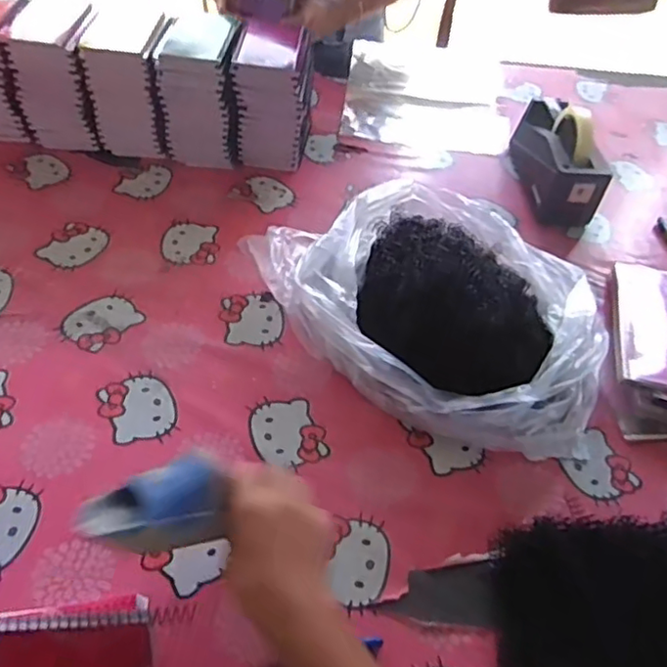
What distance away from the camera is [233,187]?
2.890 feet

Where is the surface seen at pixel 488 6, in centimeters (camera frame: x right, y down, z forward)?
(42.2, -89.0, 167.5)

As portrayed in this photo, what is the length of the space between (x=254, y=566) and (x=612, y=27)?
1775mm

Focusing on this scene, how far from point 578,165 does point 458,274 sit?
1.056ft

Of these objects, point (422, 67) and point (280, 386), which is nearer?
point (280, 386)

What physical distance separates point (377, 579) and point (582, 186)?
0.589 meters

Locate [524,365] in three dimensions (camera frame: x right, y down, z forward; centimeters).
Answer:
(19.4, 3.2, 62.5)

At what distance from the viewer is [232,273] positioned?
2.545ft

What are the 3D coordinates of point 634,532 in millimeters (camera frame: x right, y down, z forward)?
(264, 174, 540)

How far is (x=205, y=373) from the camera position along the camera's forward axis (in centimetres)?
67.6

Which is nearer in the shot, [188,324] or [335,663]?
[335,663]

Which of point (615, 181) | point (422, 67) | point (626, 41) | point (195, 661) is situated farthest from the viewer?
point (626, 41)

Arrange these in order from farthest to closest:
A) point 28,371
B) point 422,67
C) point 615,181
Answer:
1. point 422,67
2. point 615,181
3. point 28,371

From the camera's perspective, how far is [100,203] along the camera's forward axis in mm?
839

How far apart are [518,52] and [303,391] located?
57.04 inches

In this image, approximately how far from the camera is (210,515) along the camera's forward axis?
444 millimetres

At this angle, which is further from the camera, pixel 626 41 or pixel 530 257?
pixel 626 41

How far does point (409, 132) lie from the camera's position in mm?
1050

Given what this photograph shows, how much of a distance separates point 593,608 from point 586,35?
1618 mm

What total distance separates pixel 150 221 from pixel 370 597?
0.551 m

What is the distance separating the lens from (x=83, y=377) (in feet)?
2.163

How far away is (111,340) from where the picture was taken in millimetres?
693

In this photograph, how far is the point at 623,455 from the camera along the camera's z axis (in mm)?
641
